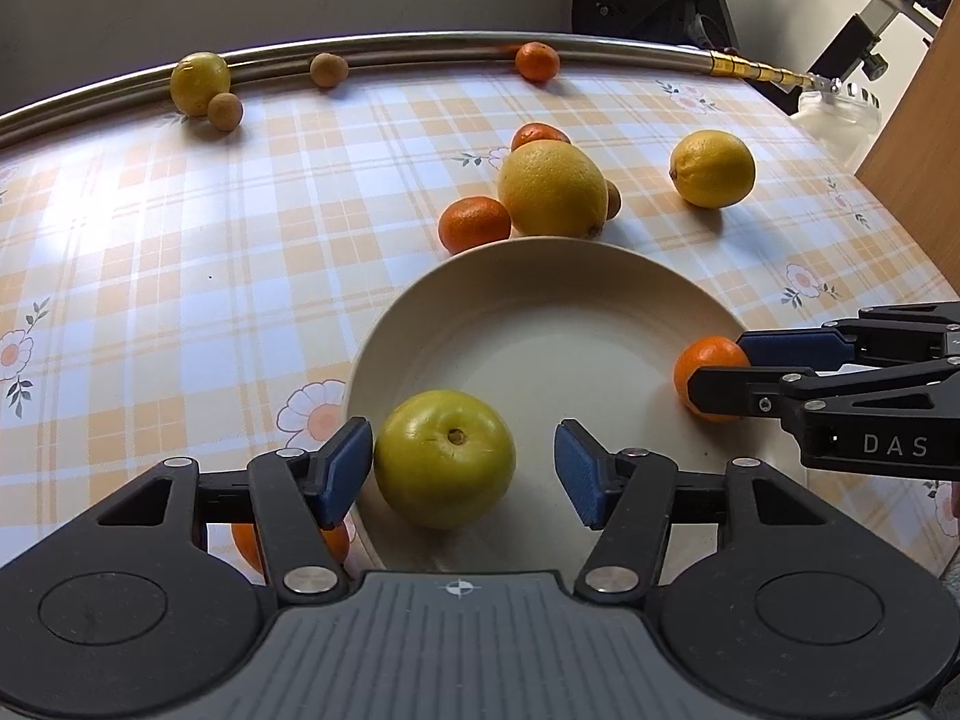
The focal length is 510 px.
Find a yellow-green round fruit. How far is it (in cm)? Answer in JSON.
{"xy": [445, 452], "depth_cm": 13.8}
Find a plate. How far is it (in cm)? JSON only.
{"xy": [548, 329], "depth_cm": 23.5}
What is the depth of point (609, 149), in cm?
34.8
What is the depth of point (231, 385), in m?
0.199
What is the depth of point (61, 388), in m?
0.180
